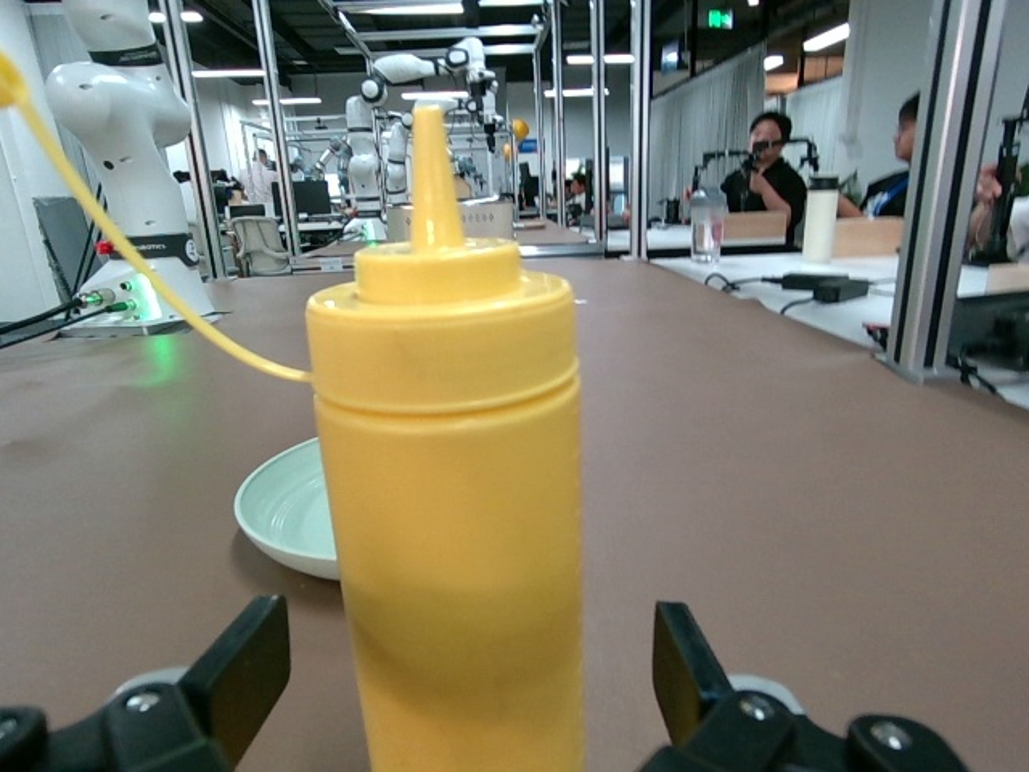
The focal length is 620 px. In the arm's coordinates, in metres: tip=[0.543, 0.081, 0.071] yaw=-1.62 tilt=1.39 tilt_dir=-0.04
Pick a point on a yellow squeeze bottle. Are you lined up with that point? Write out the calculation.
Yellow squeeze bottle: pixel (447, 531)
Going straight down, the gripper lands at: (477, 615)
Offset right in the image ≈ -0.002 m
Offset up in the image ≈ -0.026 m, after correcting for the viewing angle (in raw pixels, the point is above the landing spot)
Image right, in the arm's axes = (cos(yaw), sin(yaw)) = (cos(-1.62), sin(-1.62)) = (-0.049, -0.999)
Image up, in the arm's axes = (-sin(yaw), cos(yaw)) = (0.999, -0.049)
Move = offset right * image right + offset up * image up = -0.002 * (-0.049, -0.999) + (-0.026) * (0.999, -0.049) = (-0.026, 0.003) m
Target = tip + move = (0.543, 0.081) + (-0.026, 0.003) = (0.517, 0.084) m
Length of the move = sqrt((-0.026)^2 + 0.003^2) = 0.026 m
Lined up (within 0.02 m)? 0.026 >= 0.02, so no
